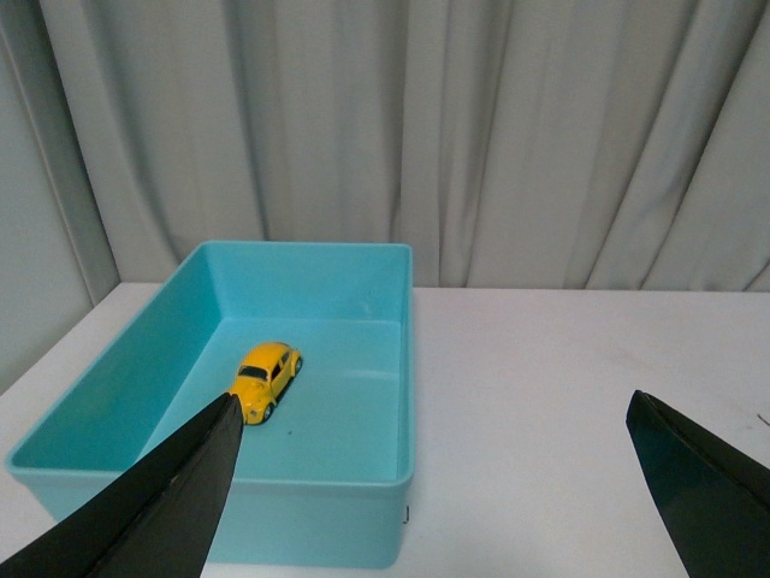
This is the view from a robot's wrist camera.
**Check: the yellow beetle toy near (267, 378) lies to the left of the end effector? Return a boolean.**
True

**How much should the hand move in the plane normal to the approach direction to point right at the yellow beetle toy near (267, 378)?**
Left by 113 millimeters / down by 210 millimeters.

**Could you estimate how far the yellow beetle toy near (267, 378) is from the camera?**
431 millimeters.

